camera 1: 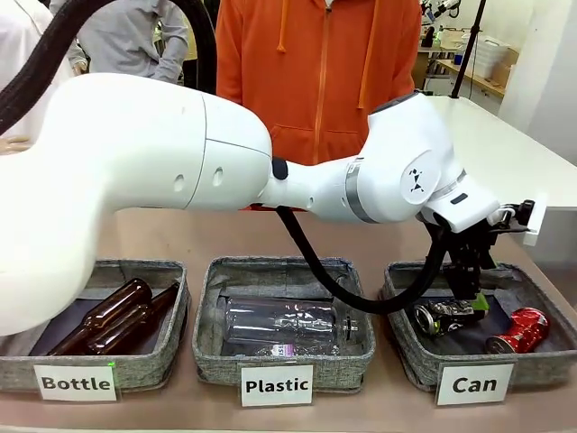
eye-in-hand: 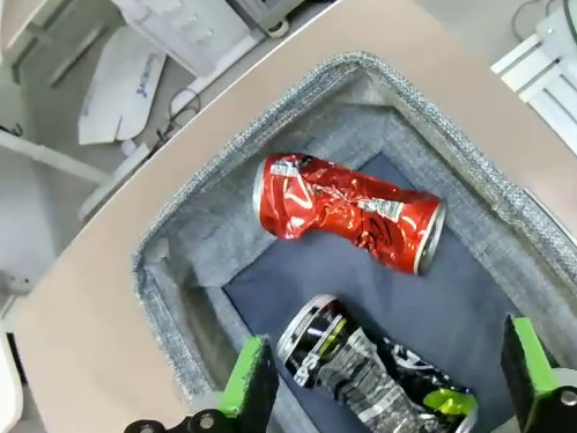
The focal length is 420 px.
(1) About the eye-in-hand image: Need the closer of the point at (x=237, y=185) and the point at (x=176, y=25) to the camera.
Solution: the point at (x=237, y=185)
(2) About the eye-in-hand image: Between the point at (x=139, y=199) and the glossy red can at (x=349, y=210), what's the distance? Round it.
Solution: 23 cm
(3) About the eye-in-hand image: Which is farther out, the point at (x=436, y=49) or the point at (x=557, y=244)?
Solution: the point at (x=436, y=49)
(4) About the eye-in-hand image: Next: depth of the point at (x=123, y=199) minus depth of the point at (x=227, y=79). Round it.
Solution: -110 cm
